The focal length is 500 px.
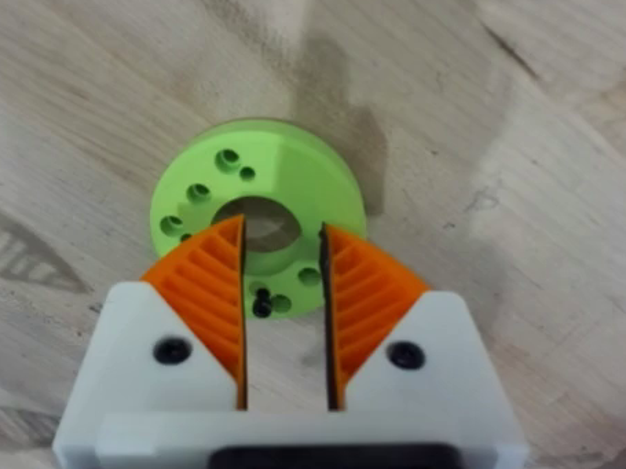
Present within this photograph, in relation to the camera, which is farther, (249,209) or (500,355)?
(500,355)

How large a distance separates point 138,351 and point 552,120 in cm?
17.1

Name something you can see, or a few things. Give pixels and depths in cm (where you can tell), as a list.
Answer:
- lime-green ring [245, 168]
- small black screw [263, 306]: 22.0 cm

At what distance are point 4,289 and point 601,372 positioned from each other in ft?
0.985

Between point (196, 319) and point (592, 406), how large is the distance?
0.234 meters

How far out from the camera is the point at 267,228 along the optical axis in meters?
0.223

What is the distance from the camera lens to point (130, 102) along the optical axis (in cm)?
19.5

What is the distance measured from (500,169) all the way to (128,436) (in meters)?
0.171

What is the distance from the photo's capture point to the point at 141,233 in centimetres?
22.6

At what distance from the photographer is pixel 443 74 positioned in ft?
0.622

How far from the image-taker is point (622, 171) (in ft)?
0.681

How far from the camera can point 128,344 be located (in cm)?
11.7

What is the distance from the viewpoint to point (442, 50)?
185mm

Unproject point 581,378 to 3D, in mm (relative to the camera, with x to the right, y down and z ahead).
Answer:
(133, 72, 263)

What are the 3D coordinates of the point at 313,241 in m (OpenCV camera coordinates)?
(0.000, 0.003, 0.212)

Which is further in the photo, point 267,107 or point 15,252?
point 15,252

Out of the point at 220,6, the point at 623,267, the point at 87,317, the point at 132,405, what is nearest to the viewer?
the point at 132,405

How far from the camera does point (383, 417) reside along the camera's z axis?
10.1 cm
